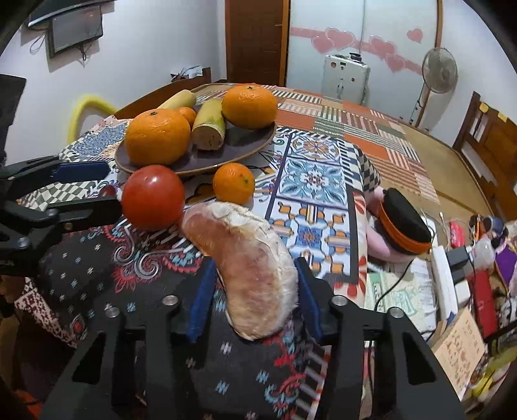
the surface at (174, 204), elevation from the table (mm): 29
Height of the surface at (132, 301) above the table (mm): 0
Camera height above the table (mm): 119
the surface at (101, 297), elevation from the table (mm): 0
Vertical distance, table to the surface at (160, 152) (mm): 37
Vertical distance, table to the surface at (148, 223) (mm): 24
